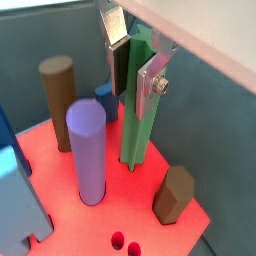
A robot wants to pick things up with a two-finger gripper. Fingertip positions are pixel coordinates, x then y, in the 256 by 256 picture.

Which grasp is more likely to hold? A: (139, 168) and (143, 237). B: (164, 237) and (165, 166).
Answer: B

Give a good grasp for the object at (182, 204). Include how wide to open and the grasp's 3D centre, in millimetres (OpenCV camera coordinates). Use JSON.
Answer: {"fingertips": [[152, 180], [191, 220]], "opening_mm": 54, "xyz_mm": [55, 64, 185]}

